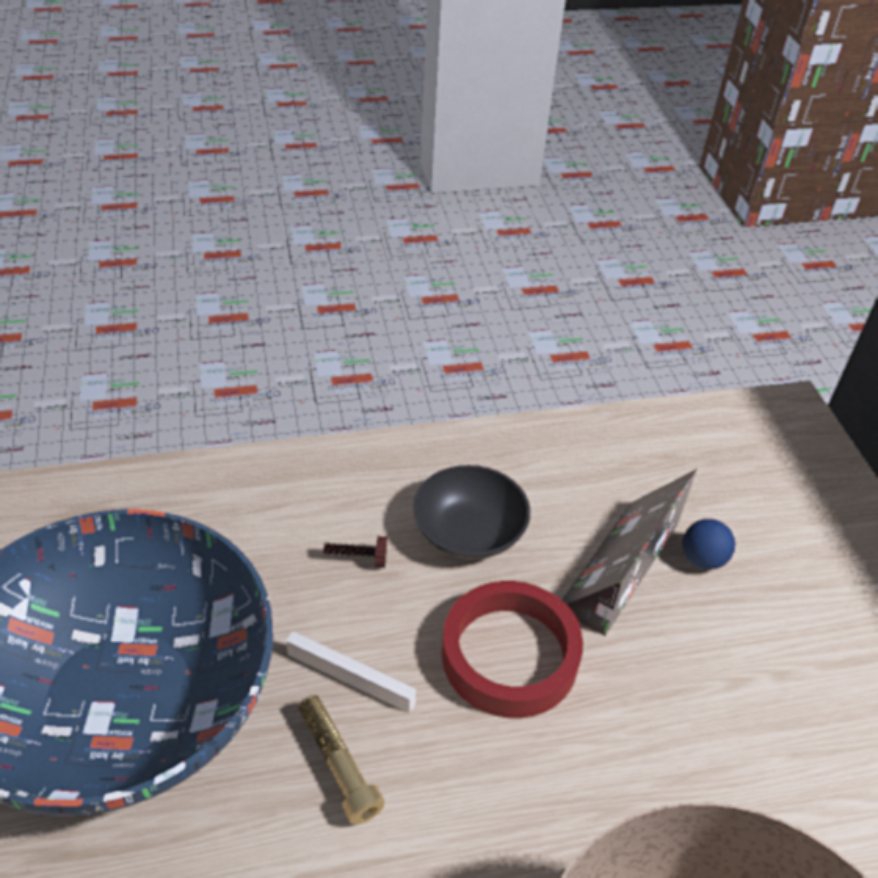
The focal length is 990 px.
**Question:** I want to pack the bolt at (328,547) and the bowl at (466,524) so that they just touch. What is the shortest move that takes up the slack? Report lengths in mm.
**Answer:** 24 mm

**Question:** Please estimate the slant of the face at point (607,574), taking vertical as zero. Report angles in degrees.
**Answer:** 31°

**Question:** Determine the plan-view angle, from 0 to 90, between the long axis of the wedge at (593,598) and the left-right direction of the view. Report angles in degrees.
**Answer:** 56°

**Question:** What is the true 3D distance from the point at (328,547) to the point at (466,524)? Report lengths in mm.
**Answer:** 112 mm

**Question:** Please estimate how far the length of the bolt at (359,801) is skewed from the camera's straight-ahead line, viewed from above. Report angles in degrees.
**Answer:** 33°

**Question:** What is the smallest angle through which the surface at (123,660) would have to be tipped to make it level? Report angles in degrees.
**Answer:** 0°

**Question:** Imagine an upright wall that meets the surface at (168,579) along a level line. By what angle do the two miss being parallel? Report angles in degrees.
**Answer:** 49°

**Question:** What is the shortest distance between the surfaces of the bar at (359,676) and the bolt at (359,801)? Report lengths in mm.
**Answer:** 24 mm

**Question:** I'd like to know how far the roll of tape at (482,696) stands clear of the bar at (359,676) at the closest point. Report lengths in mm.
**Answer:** 29 mm

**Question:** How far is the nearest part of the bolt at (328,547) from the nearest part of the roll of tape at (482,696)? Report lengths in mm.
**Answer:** 65 mm

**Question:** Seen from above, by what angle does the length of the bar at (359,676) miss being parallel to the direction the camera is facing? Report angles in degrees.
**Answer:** 67°

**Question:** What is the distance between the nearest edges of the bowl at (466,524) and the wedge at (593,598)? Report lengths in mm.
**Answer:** 53 mm

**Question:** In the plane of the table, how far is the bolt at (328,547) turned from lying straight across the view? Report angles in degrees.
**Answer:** 2°

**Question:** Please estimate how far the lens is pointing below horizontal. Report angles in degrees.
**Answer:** 46°

